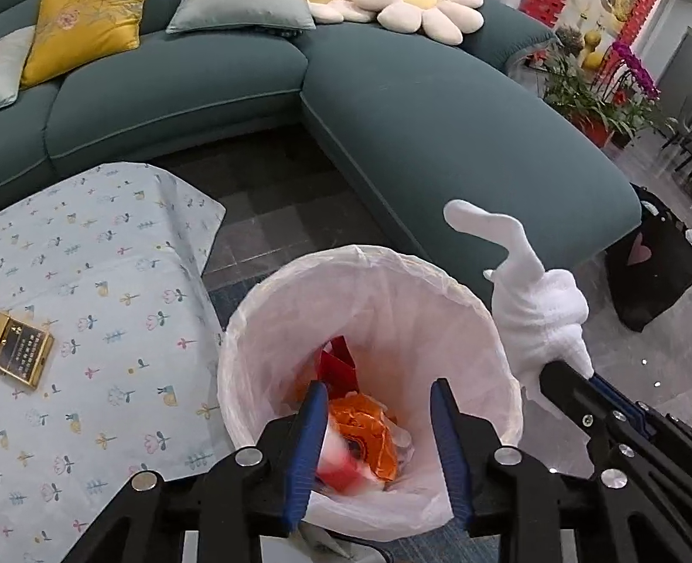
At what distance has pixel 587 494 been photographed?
6.3 centimetres

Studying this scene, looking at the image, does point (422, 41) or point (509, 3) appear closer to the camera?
point (422, 41)

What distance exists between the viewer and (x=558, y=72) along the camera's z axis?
127.9cm

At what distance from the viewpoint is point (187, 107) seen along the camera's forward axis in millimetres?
725

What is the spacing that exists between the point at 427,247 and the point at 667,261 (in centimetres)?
89.6

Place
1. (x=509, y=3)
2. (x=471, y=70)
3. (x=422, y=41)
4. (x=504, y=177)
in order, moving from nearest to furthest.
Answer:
(x=504, y=177) → (x=471, y=70) → (x=422, y=41) → (x=509, y=3)

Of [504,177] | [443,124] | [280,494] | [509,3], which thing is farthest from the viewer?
[509,3]

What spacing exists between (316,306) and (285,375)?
0.367 ft

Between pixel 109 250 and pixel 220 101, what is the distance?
596 mm

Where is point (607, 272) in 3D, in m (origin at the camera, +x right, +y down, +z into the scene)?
(0.972, -0.043, 1.092)

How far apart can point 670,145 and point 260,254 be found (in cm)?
448.2

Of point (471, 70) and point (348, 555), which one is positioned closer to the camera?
point (348, 555)

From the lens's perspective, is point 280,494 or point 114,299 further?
point 114,299

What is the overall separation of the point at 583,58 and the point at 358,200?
1965 mm

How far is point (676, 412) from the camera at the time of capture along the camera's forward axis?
31.49 inches

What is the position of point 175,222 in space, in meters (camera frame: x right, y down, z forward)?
(-0.203, -0.070, 0.392)

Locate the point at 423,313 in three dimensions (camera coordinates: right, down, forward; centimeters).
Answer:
(8.0, 3.3, 36.6)

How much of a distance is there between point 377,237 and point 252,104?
1.617ft

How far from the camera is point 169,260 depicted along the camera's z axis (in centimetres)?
32.7

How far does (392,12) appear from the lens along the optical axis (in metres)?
0.98

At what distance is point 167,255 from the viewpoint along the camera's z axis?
329mm

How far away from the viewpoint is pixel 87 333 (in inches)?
10.48

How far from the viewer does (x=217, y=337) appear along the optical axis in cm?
31.6
